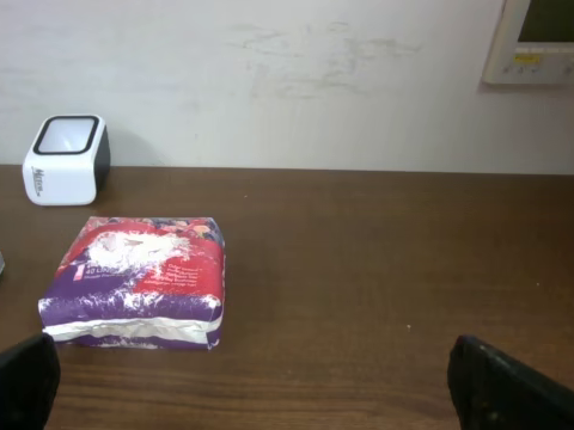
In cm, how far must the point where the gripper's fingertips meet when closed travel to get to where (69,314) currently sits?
23.2

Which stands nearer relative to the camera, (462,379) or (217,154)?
(462,379)

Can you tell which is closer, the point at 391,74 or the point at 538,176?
the point at 391,74

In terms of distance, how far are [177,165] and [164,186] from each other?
78 mm

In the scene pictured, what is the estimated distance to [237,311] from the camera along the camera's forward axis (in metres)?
0.344

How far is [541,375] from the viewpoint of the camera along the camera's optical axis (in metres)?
0.076

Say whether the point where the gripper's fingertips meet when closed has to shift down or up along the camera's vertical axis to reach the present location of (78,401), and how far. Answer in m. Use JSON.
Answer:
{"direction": "down", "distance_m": 0.095}

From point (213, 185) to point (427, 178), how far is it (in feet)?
1.110

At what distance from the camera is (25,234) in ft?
1.386

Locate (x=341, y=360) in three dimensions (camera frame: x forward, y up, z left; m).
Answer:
(0.307, -0.113, -0.042)

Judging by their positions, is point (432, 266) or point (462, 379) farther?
point (432, 266)

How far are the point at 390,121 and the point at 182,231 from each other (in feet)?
1.320

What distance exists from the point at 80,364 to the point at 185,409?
0.092 meters

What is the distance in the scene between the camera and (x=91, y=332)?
278 mm

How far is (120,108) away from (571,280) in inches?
23.92

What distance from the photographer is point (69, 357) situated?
11.19 inches

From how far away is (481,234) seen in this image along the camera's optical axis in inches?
19.45

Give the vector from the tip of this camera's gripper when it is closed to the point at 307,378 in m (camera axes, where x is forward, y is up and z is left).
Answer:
(0.195, -0.086, -0.025)

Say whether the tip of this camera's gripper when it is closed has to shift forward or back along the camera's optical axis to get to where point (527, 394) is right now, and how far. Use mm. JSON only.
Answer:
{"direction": "back", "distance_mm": 22}

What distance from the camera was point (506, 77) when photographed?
1.927ft

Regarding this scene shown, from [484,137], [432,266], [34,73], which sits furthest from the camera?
[484,137]

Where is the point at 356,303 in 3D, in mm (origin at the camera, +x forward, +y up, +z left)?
(366, -82, -63)

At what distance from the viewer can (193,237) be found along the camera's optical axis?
1.111 feet

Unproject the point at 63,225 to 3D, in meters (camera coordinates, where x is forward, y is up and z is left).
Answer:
(0.446, -0.012, 0.271)

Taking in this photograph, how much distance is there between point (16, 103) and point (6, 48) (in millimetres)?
79

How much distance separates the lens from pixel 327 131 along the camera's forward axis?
0.615 m

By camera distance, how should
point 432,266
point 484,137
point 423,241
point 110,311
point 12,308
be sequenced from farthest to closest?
point 484,137 → point 423,241 → point 432,266 → point 12,308 → point 110,311
